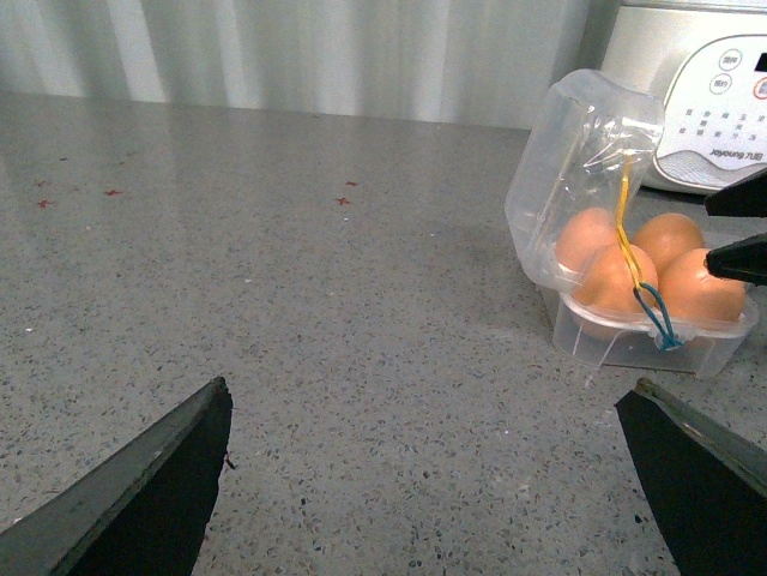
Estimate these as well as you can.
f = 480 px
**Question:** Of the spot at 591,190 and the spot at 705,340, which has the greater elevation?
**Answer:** the spot at 591,190

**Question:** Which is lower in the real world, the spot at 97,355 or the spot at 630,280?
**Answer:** the spot at 97,355

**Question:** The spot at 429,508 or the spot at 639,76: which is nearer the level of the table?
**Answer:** the spot at 429,508

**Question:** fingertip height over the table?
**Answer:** 0.096 m

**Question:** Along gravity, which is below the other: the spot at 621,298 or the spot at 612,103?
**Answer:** the spot at 621,298

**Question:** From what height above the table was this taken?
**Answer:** 0.168 m

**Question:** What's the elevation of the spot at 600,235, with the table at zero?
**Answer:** 0.075 m

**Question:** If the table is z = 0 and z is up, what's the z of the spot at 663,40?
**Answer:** 0.142 m

